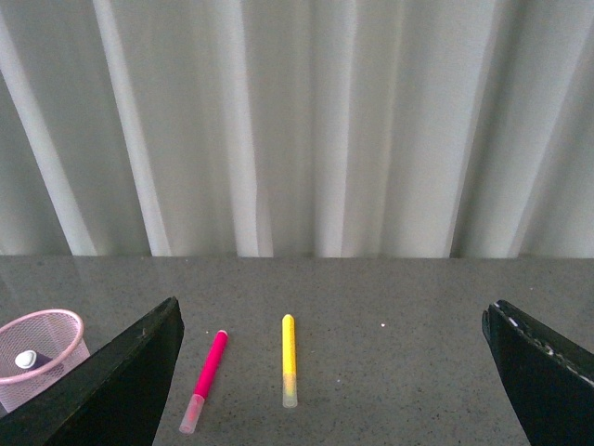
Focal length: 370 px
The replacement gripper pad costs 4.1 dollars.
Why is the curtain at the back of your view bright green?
The curtain isn't green; it is a pale grey or off-white.
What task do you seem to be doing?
probably putting pens in a basket
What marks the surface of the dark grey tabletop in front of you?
small pale specks
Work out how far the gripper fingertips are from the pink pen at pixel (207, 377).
Around 36.2cm.
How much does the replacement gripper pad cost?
The replacement gripper pad costs 4.1 dollars.
